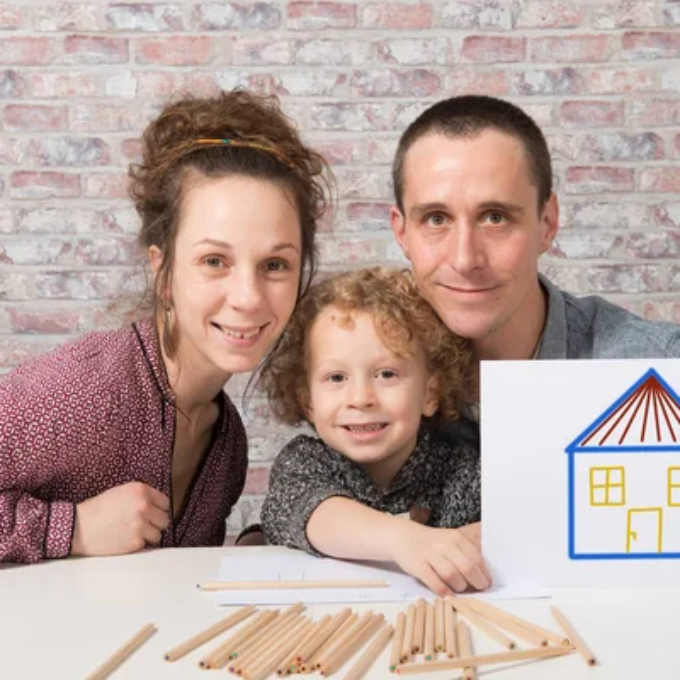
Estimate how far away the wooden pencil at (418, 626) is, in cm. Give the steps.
Edges: (421, 598), (417, 654)
Physical size parallel to the image plane ~ 6.0 cm
Size in pixels = sqrt((421 - 417)**2 + (654 - 598)**2) = 56 px
Focal length ~ 1090 px
Depth = focal length * physical size / size in pixels = 1090 * 6.0 / 56 = 116.8 cm
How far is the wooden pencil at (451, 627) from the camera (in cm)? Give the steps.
Edges: (447, 598), (451, 657)
Physical size parallel to the image plane ~ 6.4 cm
Size in pixels = sqrt((451 - 447)**2 + (657 - 598)**2) = 59 px
Depth = focal length * physical size / size in pixels = 1090 * 6.4 / 59 = 118.2 cm
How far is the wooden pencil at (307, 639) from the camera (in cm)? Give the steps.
Edges: (332, 615), (280, 675)
Physical size parallel to the image plane ~ 8.2 cm
Size in pixels = sqrt((332 - 280)**2 + (675 - 615)**2) = 79 px
Depth = focal length * physical size / size in pixels = 1090 * 8.2 / 79 = 113.1 cm
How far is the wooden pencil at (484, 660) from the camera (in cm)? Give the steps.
Edges: (395, 671), (573, 649)
Physical size parallel to the image plane ~ 17.9 cm
Size in pixels = sqrt((573 - 395)**2 + (671 - 649)**2) = 179 px
Depth = focal length * physical size / size in pixels = 1090 * 17.9 / 179 = 109.0 cm
